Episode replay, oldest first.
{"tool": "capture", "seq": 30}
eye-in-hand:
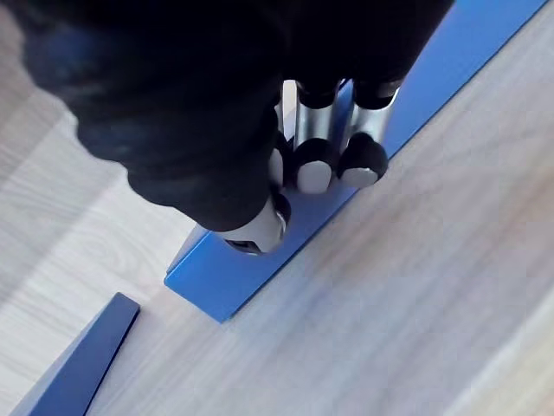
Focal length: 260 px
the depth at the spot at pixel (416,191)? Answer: I'd estimate 4.0 inches.
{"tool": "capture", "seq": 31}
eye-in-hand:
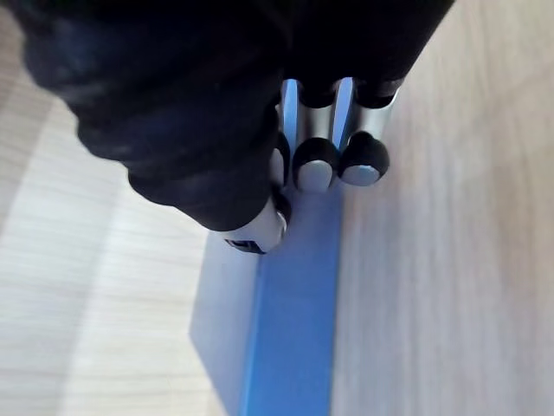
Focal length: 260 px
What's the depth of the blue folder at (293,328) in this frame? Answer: Its depth is about 5.5 inches.
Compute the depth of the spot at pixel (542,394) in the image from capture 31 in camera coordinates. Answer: 2.8 inches or so.
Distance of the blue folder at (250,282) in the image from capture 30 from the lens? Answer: That's 5.8 inches.
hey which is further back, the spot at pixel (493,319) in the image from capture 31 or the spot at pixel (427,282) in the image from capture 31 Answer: The spot at pixel (427,282) in the image from capture 31, I'd say.
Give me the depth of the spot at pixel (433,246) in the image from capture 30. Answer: Around 3.0 inches.
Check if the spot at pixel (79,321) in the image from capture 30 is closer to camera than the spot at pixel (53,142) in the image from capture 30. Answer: no
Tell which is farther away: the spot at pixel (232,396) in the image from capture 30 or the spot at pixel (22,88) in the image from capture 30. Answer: The spot at pixel (22,88) in the image from capture 30 sits farther back.
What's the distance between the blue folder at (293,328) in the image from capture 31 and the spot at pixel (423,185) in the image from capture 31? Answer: Somewhere around 3.8 inches.
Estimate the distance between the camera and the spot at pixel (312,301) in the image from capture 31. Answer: Roughly 5.5 inches.
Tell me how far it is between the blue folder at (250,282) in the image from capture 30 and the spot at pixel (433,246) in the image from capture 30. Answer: Roughly 3.8 inches in a straight line.
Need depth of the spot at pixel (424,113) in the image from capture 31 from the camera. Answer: Roughly 5.1 inches from the viewpoint.
